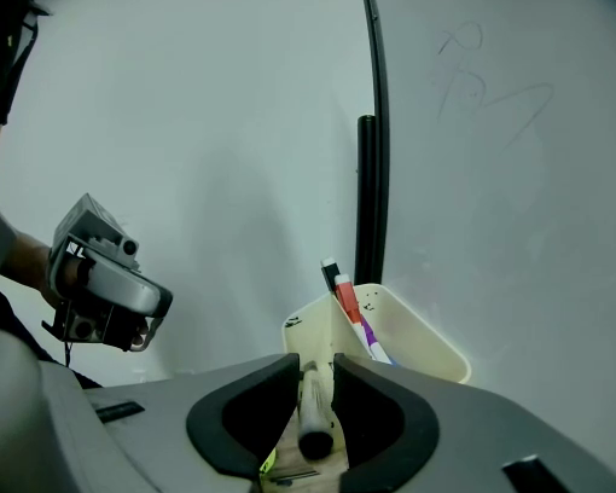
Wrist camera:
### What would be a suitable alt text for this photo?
A robot gripper reaches toward a cream container holding several markers beside a pale wall-like surface.

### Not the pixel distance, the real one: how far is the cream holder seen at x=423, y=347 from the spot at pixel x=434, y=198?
11.8 cm

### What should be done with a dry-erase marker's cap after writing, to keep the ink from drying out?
Push it firmly back on

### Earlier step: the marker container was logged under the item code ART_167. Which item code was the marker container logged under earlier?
It was logged under the item code ART_167.

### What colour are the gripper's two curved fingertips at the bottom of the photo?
Black

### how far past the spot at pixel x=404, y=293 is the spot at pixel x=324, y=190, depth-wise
45.2 cm

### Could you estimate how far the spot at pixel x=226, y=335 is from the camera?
65.1 cm

